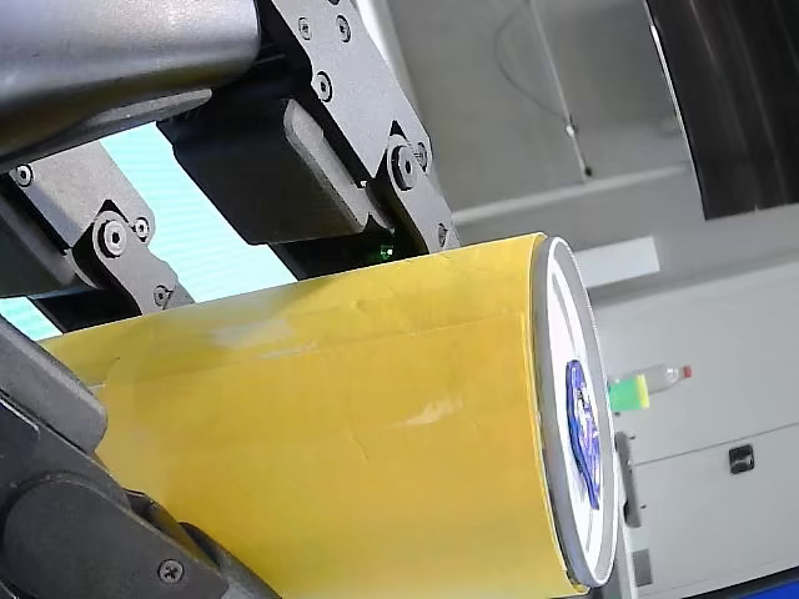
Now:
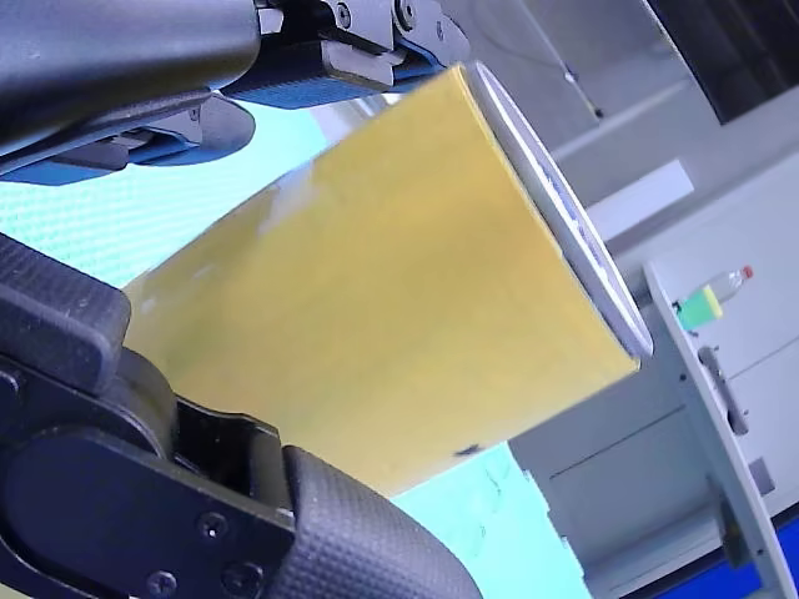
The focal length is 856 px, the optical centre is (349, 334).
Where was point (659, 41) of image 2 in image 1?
[669, 119]
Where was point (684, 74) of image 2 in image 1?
[684, 158]
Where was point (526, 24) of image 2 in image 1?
[543, 64]
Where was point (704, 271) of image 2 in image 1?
[644, 357]
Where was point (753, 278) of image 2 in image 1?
[689, 379]
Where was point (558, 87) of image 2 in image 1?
[556, 136]
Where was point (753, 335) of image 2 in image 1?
[674, 430]
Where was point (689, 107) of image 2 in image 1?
[679, 192]
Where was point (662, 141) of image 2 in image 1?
[641, 216]
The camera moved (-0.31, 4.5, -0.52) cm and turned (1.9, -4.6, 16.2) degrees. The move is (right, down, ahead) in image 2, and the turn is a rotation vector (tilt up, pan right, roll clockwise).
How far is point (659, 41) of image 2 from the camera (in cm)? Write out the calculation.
Match in image 1: (669, 119)
Lens distortion: too large to triangulate
Estimated depth ≈ 217.7 cm
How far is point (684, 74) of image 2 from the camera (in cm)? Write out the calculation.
Match in image 1: (684, 158)
Lens distortion: too large to triangulate
Estimated depth ≈ 216.8 cm
